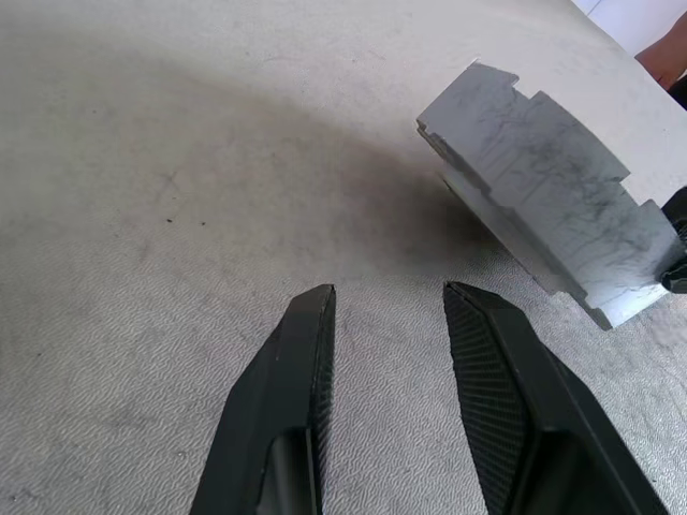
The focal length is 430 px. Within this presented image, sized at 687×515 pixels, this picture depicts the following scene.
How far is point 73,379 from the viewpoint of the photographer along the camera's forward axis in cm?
9.4

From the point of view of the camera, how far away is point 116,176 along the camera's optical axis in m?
0.127

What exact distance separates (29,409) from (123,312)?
0.028 m

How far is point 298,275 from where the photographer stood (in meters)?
0.135

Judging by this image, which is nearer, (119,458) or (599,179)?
(119,458)

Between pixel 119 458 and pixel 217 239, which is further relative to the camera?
pixel 217 239

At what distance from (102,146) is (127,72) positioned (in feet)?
0.123

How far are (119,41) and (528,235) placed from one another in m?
0.161

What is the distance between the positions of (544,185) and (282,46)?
140mm

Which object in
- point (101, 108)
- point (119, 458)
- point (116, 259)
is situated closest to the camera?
point (119, 458)

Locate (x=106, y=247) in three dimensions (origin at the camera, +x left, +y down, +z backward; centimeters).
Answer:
(6.3, -0.4, -11.4)

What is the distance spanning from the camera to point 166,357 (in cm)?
10.4

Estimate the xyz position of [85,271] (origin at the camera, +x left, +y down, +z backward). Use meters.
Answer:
(0.066, 0.003, -0.108)

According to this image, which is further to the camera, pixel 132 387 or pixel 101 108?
pixel 101 108

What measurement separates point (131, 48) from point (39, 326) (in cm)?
11.2

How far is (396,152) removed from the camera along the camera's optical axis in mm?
192

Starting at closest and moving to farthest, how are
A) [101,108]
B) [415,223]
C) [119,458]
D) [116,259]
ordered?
1. [119,458]
2. [116,259]
3. [101,108]
4. [415,223]

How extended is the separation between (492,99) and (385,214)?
5.7 cm

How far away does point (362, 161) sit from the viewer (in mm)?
178

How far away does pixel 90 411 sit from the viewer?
0.092 m

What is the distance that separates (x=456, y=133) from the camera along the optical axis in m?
0.138

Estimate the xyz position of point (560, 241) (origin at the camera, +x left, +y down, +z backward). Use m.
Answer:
(-0.065, -0.006, -0.125)

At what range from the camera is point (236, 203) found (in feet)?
0.458
